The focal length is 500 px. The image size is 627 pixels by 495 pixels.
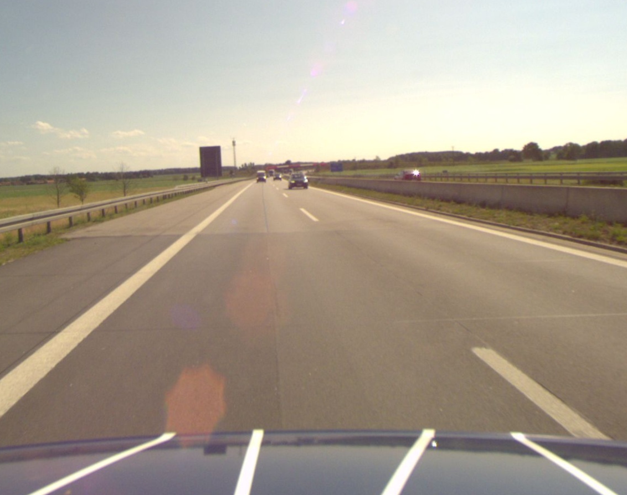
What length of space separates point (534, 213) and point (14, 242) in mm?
14493

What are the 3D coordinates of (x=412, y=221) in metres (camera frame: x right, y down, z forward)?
(3.05, -0.90, 16.65)

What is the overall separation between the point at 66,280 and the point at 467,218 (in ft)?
40.9

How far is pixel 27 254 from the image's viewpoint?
10.8m

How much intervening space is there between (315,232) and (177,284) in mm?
6878

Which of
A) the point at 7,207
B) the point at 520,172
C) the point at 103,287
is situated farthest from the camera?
the point at 7,207

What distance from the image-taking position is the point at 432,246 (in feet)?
37.4

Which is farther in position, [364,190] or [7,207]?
[7,207]

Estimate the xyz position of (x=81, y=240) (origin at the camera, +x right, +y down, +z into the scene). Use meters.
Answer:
(-6.32, -0.18, 13.08)

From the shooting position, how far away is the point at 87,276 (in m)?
8.33

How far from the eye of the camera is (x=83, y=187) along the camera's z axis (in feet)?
197

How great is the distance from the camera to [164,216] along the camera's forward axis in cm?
2043

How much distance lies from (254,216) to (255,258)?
9.63 meters

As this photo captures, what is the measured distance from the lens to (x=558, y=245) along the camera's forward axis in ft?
37.8

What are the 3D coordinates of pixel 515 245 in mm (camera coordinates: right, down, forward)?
(4113, -100, 11137)

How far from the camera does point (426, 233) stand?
13.4 meters

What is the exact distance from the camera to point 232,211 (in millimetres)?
22289

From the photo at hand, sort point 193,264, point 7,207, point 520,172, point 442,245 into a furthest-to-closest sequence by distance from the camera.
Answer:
1. point 7,207
2. point 520,172
3. point 442,245
4. point 193,264

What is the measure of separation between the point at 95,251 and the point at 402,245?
6.81 metres

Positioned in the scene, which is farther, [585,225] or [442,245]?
[585,225]

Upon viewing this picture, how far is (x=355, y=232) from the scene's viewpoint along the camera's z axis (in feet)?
45.7

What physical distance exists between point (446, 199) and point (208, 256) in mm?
14160

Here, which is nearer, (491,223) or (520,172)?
(491,223)
